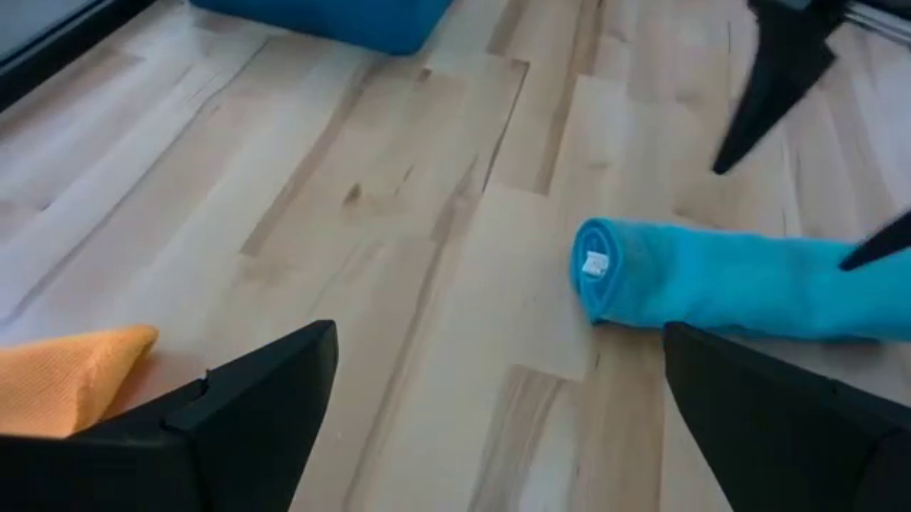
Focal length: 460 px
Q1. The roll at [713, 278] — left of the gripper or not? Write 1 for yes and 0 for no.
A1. 0

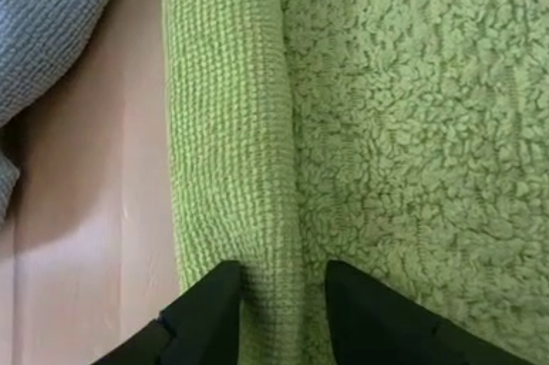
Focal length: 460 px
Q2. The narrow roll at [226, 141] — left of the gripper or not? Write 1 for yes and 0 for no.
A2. 1

